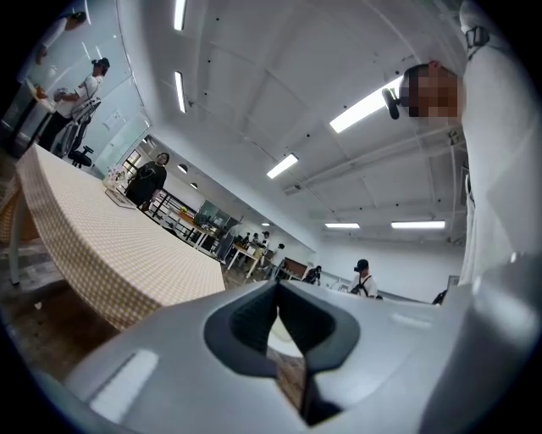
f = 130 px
Q: what is distance of pixel column 247, row 250 to the camera
[cm]
A: 414 cm
Q: Of the two, pixel column 325, row 267 and pixel column 224, row 132, which one is farther back?
A: pixel column 325, row 267
Q: Need the closer of pixel column 168, row 271 and pixel column 305, row 264 to the camera.
A: pixel column 168, row 271
Q: Which one is closer up, pixel column 331, row 187 or pixel column 290, row 210?
A: pixel column 331, row 187
